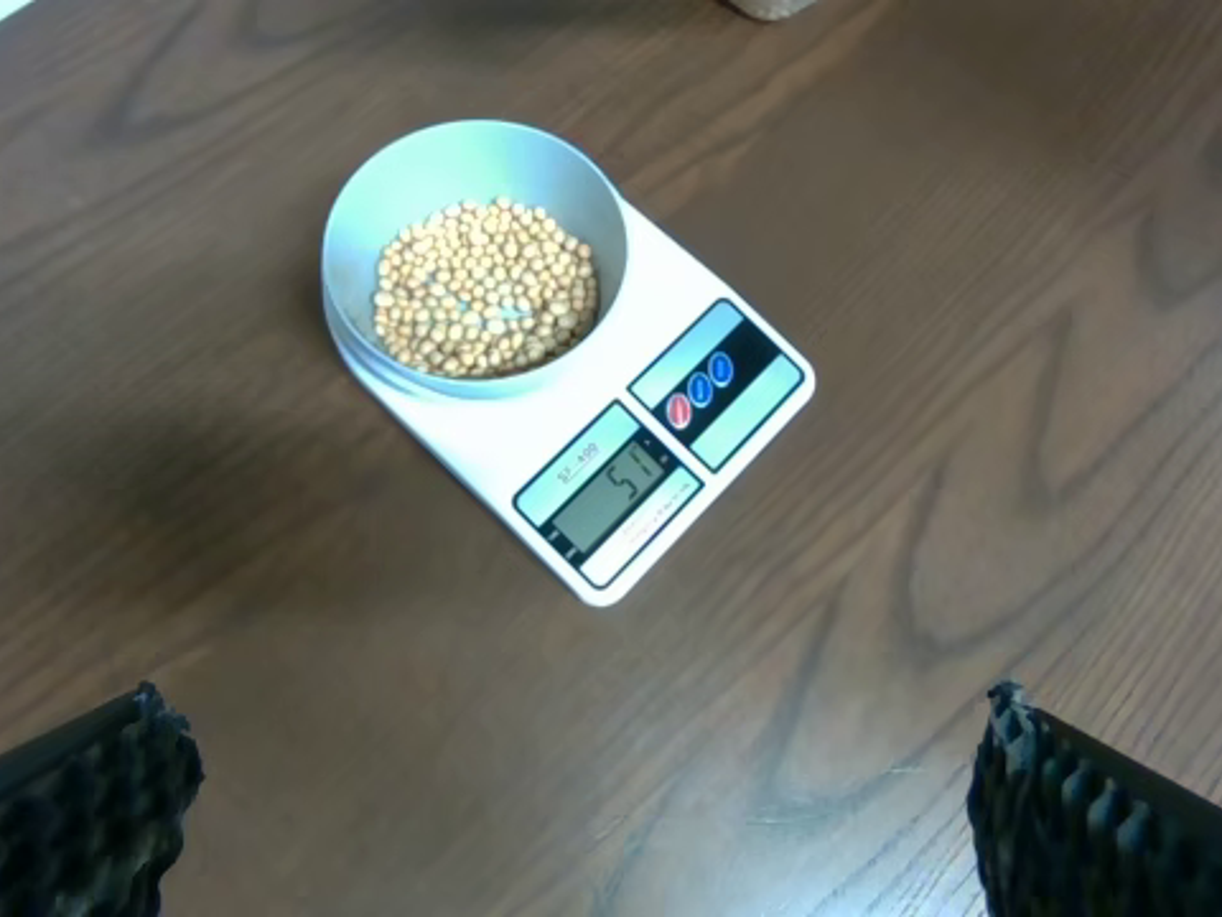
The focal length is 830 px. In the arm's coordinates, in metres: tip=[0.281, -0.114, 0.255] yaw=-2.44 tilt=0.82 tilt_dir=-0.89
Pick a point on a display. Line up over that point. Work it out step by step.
Display: at (630, 472)
Where the gripper would land: (570, 766)
Gap right in the picture ≈ 0.024 m
Gap up in the picture ≈ 0.121 m
Picture right, in the arm's axes = (cos(yaw), sin(yaw)) = (cos(-2.44), sin(-2.44)) = (-0.764, -0.645)
Picture up, in the arm's axes = (-sin(yaw), cos(yaw)) = (0.645, -0.764)
Move = gap right × picture right + gap up × picture up = 0.024 × (-0.764, -0.645) + 0.121 × (0.645, -0.764) = (0.060, -0.108) m
Goal = tip + move = (0.281, -0.114) + (0.060, -0.108) = (0.341, -0.222) m
Length of the move = √(0.060² + (-0.108)²) = 0.124 m
Lined up already (within 0.02 m)? 0.124 ≥ 0.02, so no
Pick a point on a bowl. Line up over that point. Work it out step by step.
Bowl: at (467, 161)
Where the gripper would land: (570, 766)
Gap right in the picture ≈ -0.050 m
Gap up in the picture ≈ 0.246 m
Picture right, in the arm's axes = (cos(yaw), sin(yaw)) = (cos(-2.44), sin(-2.44)) = (-0.764, -0.645)
Picture up, in the arm's axes = (-sin(yaw), cos(yaw)) = (0.645, -0.764)
Move = gap right × picture right + gap up × picture up = -0.050 × (-0.764, -0.645) + 0.246 × (0.645, -0.764) = (0.197, -0.156) m
Goal = tip + move = (0.281, -0.114) + (0.197, -0.156) = (0.478, -0.270) m
Length of the move = √(0.197² + (-0.156)²) = 0.251 m
Lined up already (within 0.02 m)? 0.251 ≥ 0.02, so no
